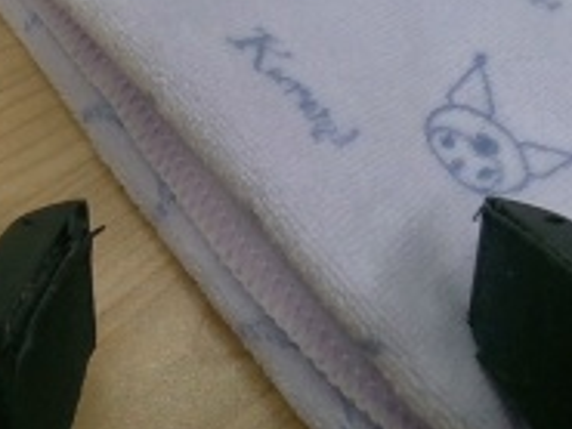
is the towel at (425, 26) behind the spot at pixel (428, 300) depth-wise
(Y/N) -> Y
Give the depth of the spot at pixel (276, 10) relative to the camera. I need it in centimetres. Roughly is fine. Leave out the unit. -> 12
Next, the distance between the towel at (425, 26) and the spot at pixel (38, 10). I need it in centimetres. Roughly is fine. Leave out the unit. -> 8
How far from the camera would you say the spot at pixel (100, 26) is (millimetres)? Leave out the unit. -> 113
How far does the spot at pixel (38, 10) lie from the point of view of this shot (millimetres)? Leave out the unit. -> 135
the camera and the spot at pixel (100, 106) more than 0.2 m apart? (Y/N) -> N
